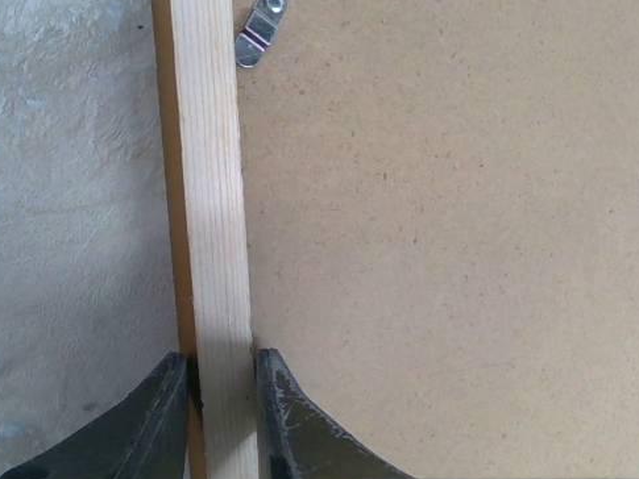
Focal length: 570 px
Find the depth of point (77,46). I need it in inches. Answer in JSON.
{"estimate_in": 5.3}
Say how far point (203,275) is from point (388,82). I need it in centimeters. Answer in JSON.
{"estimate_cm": 8.1}
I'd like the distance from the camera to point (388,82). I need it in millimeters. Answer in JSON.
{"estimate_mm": 172}
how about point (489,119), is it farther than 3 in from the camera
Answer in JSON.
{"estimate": true}
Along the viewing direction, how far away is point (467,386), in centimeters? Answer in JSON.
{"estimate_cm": 19.3}
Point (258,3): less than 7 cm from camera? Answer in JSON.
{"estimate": false}
